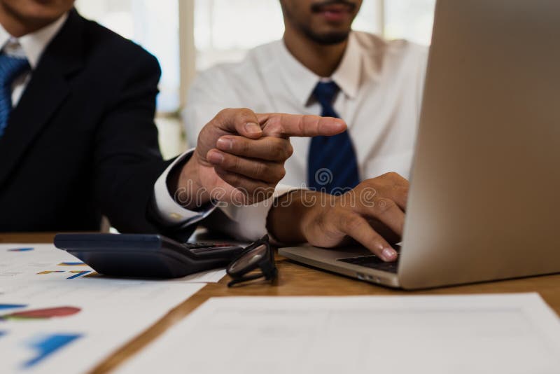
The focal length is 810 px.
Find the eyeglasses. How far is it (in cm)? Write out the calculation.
Location: (253, 263)
Endpoints: (227, 284), (272, 251)
Apparent span = √((272 − 227)² + (284 − 251)²) = 56 px
True span ≈ 5.0 cm
Distance from the camera = focal length × true span ÷ apparent span = 810 × 5.0 ÷ 56 = 72.3 cm
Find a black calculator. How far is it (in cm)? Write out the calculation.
Location: (145, 255)
Endpoints: (54, 245), (238, 255)
Apparent span = √((238 − 54)² + (255 − 245)²) = 184 px
True span ≈ 16.8 cm
Distance from the camera = focal length × true span ÷ apparent span = 810 × 16.8 ÷ 184 = 74.0 cm
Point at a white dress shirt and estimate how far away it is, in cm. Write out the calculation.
Location: (290, 90)
Endpoints: (185, 122), (421, 94)
Apparent span = √((421 − 185)² + (122 − 94)²) = 238 px
True span ≈ 43.9 cm
Distance from the camera = focal length × true span ÷ apparent span = 810 × 43.9 ÷ 238 = 149.4 cm
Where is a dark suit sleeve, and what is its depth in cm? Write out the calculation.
Location: (130, 148)
Endpoints: (122, 232), (138, 50)
Apparent span = √((138 − 122)² + (232 − 50)²) = 183 px
True span ≈ 28.3 cm
Distance from the camera = focal length × true span ÷ apparent span = 810 × 28.3 ÷ 183 = 125.3 cm
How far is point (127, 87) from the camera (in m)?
1.346
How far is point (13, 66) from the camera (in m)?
1.298
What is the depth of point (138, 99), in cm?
136.3
